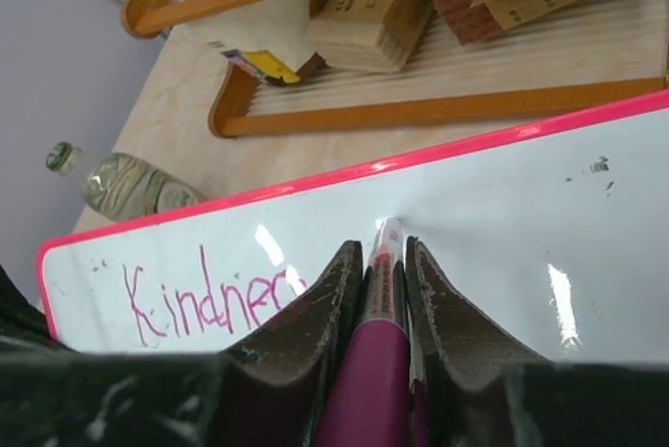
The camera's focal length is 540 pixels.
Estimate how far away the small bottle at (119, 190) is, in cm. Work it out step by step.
Actual size ≈ 5.9 cm
Endpoints: (105, 215), (137, 158)
Size in pixels = √((137 - 105)² + (215 - 158)²) = 65 px
Distance from the camera = focal length × actual size / size in pixels = 540 × 5.9 / 65 = 49.0 cm
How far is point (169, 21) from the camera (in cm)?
49.8
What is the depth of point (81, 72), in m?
0.815
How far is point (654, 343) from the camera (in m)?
0.178
